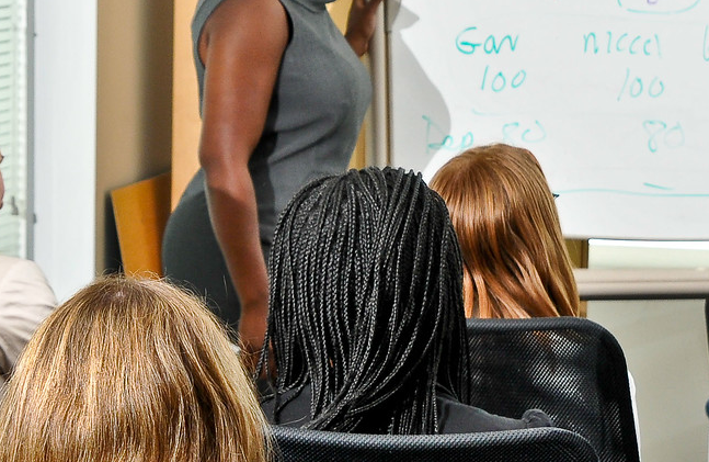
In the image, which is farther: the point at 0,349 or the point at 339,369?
the point at 0,349

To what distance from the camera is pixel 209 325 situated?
1228 millimetres

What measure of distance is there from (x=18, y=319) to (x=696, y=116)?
5.38 feet

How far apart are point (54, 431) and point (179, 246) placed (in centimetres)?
230

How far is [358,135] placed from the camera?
336 centimetres

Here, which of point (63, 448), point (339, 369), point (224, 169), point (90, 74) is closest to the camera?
point (63, 448)

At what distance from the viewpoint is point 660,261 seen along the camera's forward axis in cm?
416

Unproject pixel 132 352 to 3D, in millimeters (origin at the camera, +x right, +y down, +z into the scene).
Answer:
(-169, 92, 1167)

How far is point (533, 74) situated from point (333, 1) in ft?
1.69

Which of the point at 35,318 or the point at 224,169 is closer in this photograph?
the point at 35,318

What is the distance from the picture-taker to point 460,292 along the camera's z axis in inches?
70.2

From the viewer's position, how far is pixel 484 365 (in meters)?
1.94

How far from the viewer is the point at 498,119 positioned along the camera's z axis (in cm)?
341

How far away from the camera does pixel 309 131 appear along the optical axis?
3.24 metres

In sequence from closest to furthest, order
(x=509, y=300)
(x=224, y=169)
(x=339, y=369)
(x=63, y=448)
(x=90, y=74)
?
(x=63, y=448) → (x=339, y=369) → (x=509, y=300) → (x=224, y=169) → (x=90, y=74)

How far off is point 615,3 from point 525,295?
1.23m

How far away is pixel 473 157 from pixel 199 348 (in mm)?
1259

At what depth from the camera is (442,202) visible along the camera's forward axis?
1820mm

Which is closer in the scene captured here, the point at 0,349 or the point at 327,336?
the point at 327,336

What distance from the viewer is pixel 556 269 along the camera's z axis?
2396 millimetres

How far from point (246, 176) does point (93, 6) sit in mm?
1247

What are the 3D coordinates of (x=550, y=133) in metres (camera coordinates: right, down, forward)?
(0.42, -0.21, 3.40)

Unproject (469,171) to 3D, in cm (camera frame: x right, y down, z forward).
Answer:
(17, -9, 237)
